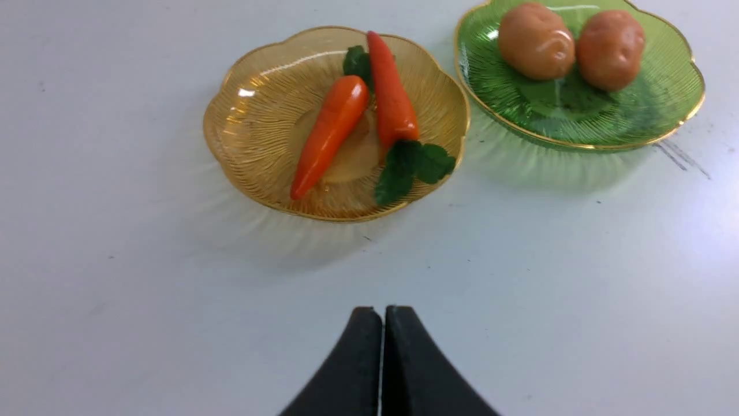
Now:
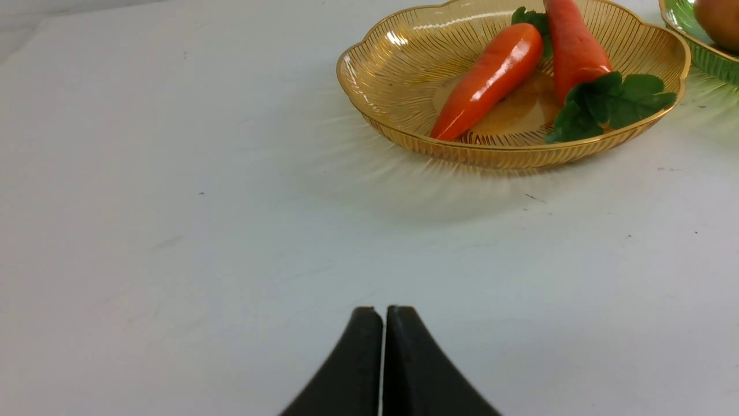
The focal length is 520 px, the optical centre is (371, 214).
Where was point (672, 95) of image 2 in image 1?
[453, 158]
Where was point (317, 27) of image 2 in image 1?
[169, 44]
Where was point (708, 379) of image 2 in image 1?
[467, 366]
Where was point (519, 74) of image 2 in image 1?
[351, 122]
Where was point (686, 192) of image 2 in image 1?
[466, 222]
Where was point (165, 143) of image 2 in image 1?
[57, 207]
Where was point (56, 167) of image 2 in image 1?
out of view
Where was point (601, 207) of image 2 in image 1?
[413, 242]
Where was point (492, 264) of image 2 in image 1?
[343, 301]
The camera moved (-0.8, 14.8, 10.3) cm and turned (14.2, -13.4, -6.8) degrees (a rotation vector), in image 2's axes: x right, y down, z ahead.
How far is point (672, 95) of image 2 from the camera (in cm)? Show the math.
In image 1: (453, 158)
Lens distortion: small
Corrected for the turn = (453, 158) rotated by (-14.2, 13.4, 6.8) degrees = (585, 307)
Shift in y = 307 - 95 = 212 px
Pixels from centre = 307 - 214 = 93 px
Depth = (focal length · move down - pixels from centre · move ahead) / shift = (520 · 14.8 - 93 · 10.3) / 212 = (7696 - 957.9) / 212 = 6738.1 / 212 = 31.8 cm
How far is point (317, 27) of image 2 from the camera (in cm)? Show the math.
In image 1: (169, 44)
Lens distortion: small
Corrected for the turn = (169, 44) rotated by (-14.2, 13.4, 6.8) degrees = (318, 171)
Shift in y = 171 - 27 = 144 px
Pixels from centre = 171 - 214 = -43 px
Depth = (focal length · move down - pixels from centre · move ahead) / shift = (520 · 14.8 - (-43) · 10.3) / 144 = (7696 - (-442.9)) / 144 = 8138.9 / 144 = 56.5 cm
